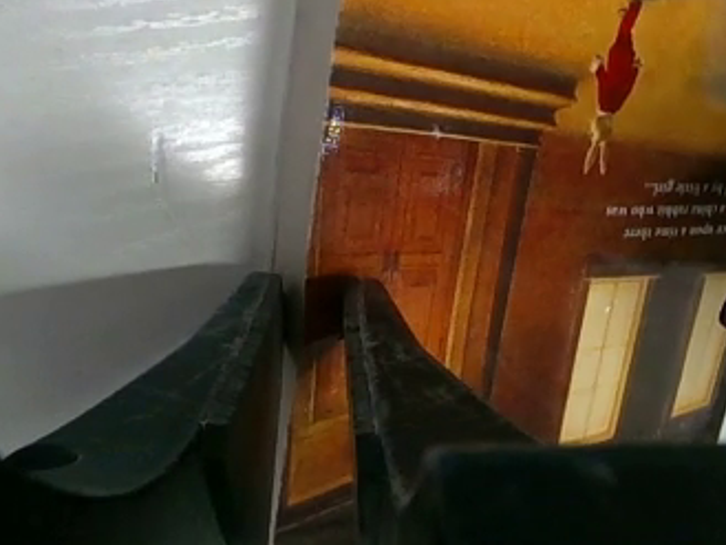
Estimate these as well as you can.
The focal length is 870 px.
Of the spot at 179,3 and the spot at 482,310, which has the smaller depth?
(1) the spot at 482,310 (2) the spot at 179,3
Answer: (2)
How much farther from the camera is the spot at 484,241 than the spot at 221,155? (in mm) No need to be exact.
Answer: 27 mm
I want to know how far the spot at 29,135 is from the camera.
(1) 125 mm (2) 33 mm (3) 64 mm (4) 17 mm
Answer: (1)
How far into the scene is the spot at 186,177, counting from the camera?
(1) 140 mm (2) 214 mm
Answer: (1)
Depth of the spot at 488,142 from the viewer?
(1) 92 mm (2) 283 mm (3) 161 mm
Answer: (3)
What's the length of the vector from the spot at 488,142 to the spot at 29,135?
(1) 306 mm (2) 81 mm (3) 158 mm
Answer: (2)
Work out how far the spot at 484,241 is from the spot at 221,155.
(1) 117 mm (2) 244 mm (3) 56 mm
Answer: (3)
